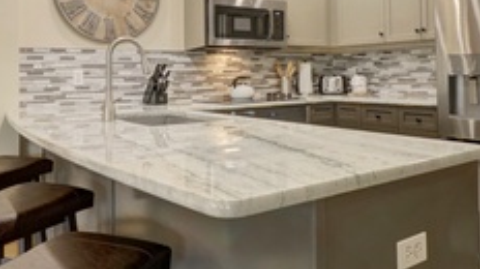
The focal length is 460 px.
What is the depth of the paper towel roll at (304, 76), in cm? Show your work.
Edges: (304, 61), (305, 96)
True size ≈ 36.3 cm
Apparent size = √((305 - 304)² + (96 - 61)²) = 35 px
Distance = focal length × true size / apparent size = 460 × 36.3 / 35 = 477.1 cm
